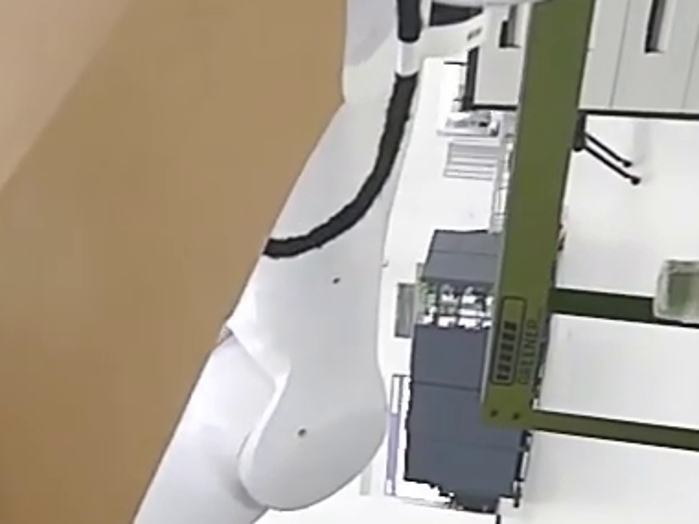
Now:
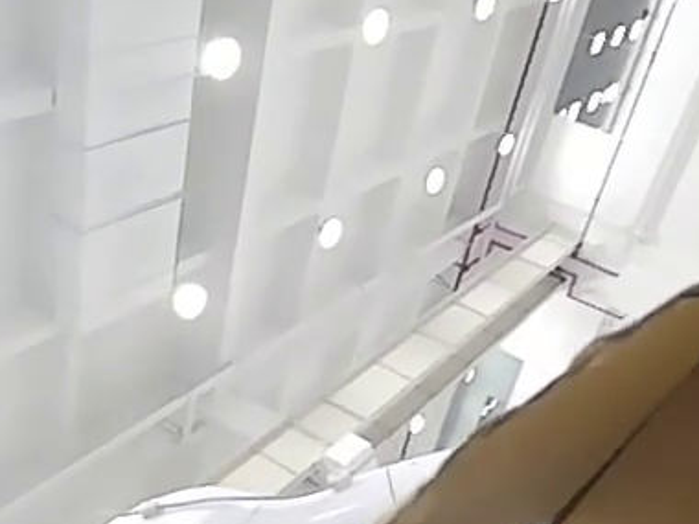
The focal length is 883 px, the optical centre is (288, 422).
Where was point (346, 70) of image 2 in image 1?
hidden
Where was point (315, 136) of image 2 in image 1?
hidden
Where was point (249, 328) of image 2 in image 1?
hidden
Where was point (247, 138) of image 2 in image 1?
out of view
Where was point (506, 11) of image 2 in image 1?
hidden
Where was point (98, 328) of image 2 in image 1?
out of view
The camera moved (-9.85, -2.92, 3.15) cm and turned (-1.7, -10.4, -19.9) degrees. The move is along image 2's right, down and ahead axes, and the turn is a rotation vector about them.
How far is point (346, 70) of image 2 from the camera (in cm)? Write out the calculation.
Match in image 1: hidden, so can't triangulate
Depth ≈ 532.1 cm
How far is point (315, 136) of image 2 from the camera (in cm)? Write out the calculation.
Match in image 1: hidden, so can't triangulate
Depth ≈ 540.3 cm
